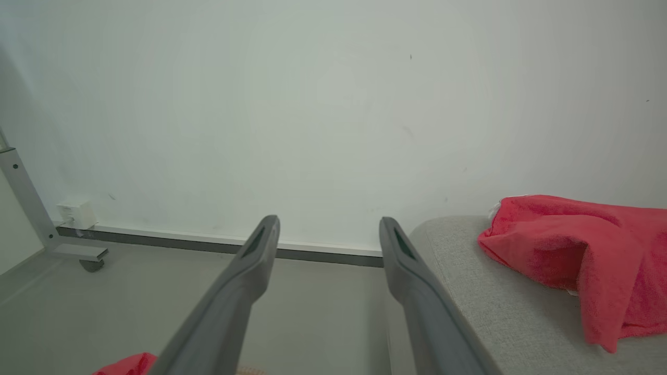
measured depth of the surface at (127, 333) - 59.1 centimeters
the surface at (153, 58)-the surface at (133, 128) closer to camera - the surface at (153, 58)
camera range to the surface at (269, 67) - 58.4 centimeters
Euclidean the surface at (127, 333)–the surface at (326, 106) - 72.4 centimeters
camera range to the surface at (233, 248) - 83.6 centimeters
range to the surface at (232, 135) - 66.8 centimeters
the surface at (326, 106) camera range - 61.0 centimeters
